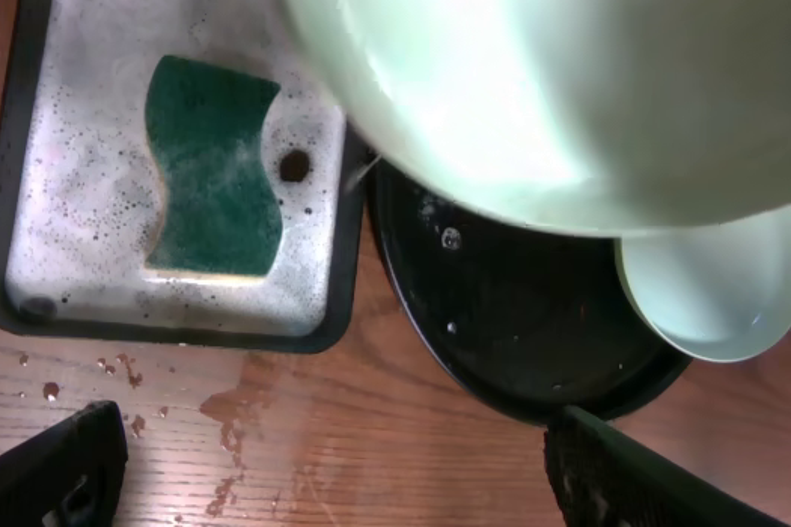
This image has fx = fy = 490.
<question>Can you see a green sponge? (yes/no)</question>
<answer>Yes.</answer>
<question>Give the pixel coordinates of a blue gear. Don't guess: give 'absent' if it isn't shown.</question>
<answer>absent</answer>
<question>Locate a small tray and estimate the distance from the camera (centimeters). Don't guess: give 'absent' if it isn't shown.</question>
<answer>(2, 243), 24.7 cm</answer>
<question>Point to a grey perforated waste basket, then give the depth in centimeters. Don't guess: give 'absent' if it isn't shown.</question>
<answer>absent</answer>
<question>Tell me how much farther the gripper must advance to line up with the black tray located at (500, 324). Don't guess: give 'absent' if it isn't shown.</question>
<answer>23.3 cm.</answer>
